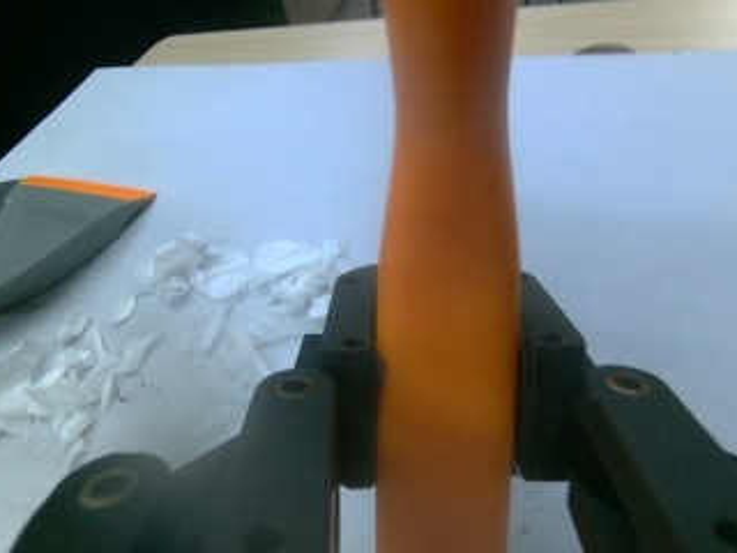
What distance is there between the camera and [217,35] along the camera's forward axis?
59.0cm

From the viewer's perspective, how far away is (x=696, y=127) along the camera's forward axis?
0.26m

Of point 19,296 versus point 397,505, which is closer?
point 397,505

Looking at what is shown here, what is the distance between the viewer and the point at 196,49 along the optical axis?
0.58m

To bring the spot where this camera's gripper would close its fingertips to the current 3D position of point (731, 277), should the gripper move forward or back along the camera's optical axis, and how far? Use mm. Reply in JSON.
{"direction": "forward", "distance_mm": 92}

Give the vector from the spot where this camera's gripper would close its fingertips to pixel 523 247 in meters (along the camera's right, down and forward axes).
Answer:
(0.065, -0.021, 0.136)

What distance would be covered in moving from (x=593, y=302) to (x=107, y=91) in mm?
548

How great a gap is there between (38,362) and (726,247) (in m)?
0.37

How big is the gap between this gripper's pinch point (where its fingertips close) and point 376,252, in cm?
16.8

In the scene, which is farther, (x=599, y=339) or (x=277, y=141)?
(x=277, y=141)

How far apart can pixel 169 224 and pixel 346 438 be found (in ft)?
1.05

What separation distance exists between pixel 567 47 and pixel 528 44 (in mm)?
31

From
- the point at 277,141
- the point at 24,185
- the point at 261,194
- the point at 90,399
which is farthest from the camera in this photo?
the point at 24,185

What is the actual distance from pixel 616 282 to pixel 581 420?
173 mm

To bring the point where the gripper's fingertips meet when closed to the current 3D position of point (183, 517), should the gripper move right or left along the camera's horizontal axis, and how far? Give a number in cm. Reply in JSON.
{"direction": "left", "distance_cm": 3.4}

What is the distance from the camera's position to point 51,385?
0.29 meters

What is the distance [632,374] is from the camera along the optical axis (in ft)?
0.23

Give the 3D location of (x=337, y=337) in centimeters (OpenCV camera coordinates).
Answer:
(-0.5, 1.0, 8.0)

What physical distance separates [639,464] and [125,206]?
1.249 feet

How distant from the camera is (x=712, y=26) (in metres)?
0.32

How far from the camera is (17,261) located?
0.39m

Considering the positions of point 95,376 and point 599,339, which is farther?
point 95,376

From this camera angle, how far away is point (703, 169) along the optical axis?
24.0 centimetres

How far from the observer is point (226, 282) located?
0.30 m

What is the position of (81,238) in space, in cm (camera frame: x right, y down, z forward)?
(-19.7, -2.6, 34.9)

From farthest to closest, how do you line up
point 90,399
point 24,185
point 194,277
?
point 24,185, point 194,277, point 90,399

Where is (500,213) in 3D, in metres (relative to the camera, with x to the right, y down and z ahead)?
(0.021, -0.010, 0.078)
